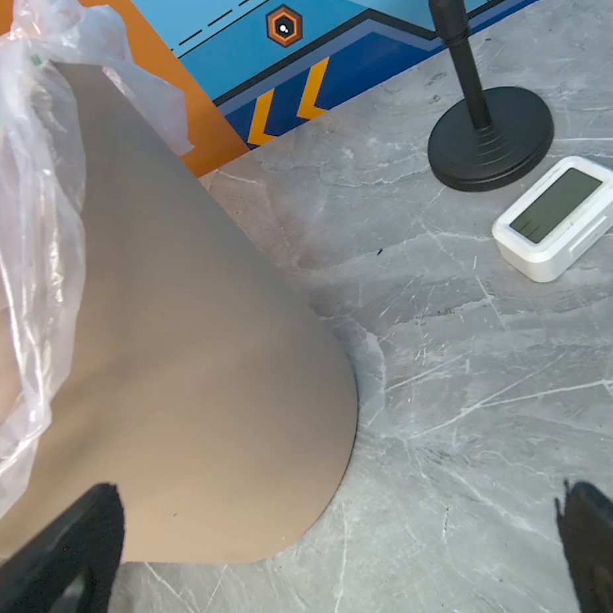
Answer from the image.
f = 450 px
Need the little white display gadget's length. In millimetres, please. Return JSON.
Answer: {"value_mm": 93}
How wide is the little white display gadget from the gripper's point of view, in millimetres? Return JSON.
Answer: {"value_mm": 58}
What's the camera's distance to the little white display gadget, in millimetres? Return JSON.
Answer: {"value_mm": 321}
